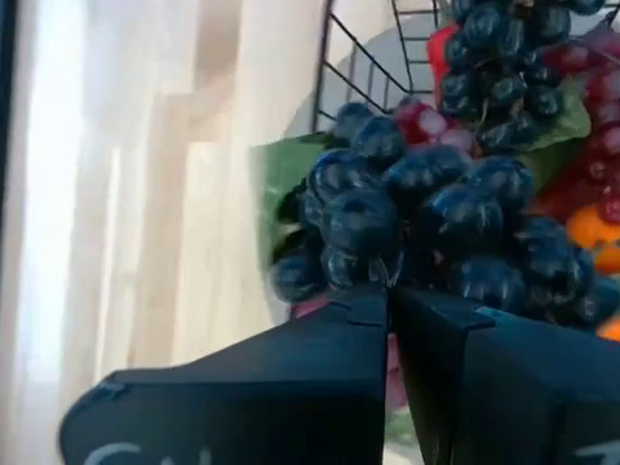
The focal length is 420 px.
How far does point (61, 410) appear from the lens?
47.2 cm

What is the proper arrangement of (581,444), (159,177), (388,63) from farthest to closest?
(159,177)
(388,63)
(581,444)

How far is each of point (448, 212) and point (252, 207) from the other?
0.316m

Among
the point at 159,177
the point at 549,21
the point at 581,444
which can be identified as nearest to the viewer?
the point at 581,444

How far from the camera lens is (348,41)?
369 millimetres

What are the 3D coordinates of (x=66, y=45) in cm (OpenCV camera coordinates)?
(-26.7, -20.6, 48.9)

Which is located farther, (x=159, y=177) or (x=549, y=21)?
(x=159, y=177)

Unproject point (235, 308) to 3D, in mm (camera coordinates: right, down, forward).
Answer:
(-68, 71, 399)

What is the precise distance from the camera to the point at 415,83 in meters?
0.344

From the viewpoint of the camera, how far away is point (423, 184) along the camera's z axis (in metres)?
0.107

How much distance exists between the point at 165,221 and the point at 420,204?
0.370m

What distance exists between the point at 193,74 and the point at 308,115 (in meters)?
0.133

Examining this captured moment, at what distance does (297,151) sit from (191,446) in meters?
0.110

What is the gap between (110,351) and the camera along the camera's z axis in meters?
0.451

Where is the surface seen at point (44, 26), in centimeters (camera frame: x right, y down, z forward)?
(-29.8, -23.2, 50.2)

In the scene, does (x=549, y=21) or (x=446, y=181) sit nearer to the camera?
(x=446, y=181)

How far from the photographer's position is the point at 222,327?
0.404m

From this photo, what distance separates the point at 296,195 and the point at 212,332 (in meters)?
0.307

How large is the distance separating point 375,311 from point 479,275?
0.107 ft

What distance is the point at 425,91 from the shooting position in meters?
0.339

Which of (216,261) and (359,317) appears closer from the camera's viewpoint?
(359,317)

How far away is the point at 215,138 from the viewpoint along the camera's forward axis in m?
0.414

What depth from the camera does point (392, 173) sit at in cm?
11.1
